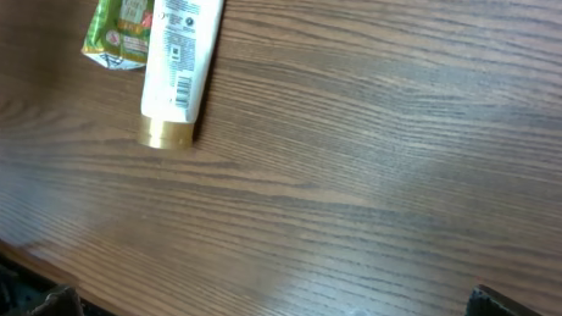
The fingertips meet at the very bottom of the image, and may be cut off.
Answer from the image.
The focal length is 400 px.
Query: Quick check: fingertips to the green packet, along the approach axis, how far in centimeters?
Result: 29.1 cm.
Query: Which way, up or down in the wrist camera picture, should the jaws move so they point straight at the green packet?
Result: Up.
Query: Give me the side offset to the green packet, measured from the fingertips. Measure in centimeters.
Result: Left by 14.0 cm.
